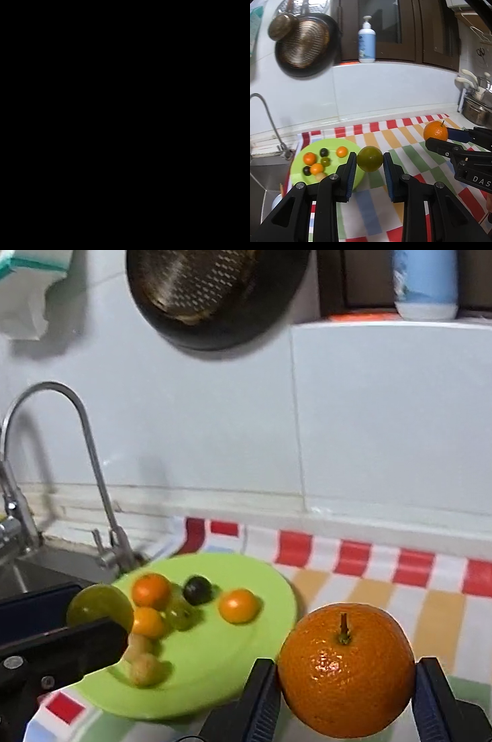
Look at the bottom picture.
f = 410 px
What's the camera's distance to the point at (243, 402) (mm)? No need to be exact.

454 millimeters

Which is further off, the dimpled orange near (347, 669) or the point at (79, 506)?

the point at (79, 506)

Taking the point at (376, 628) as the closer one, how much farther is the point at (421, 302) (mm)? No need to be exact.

223 millimeters

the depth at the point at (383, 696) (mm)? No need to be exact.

92 millimeters

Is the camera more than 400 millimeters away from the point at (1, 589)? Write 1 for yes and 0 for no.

1

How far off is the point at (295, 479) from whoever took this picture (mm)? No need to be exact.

459 millimeters

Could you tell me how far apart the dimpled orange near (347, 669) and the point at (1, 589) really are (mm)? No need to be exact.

653 millimeters

